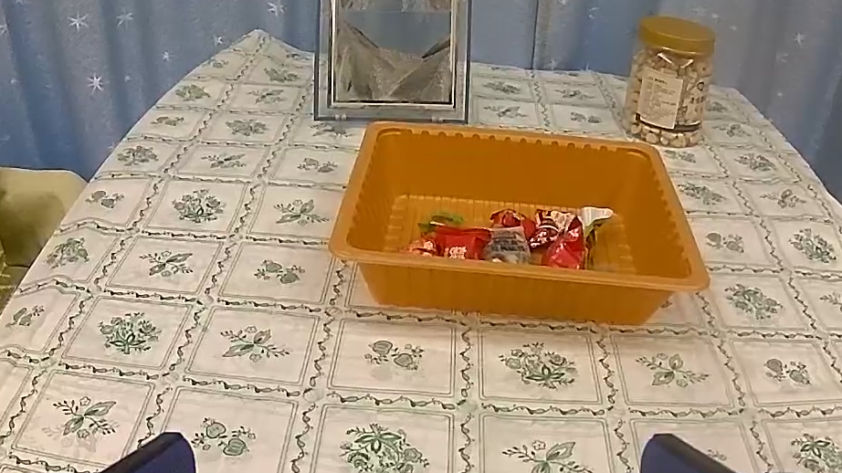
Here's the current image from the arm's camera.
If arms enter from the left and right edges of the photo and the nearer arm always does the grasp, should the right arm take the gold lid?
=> yes
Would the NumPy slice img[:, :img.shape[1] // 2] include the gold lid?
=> no
